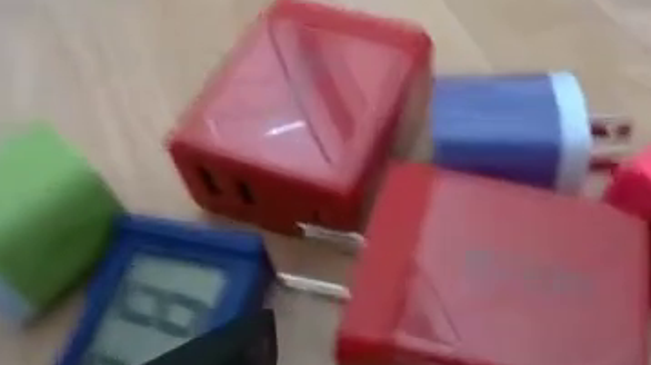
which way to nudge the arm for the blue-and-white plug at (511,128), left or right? right
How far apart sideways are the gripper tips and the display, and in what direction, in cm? left by 6.4
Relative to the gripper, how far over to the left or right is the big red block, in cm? right by 0.5
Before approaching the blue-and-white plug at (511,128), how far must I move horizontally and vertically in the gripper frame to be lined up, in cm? right by 1.2, then up by 3.1
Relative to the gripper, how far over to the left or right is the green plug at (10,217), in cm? left by 9.1
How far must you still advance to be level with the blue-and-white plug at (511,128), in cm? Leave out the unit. 3.5
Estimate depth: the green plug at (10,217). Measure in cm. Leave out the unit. 11.8
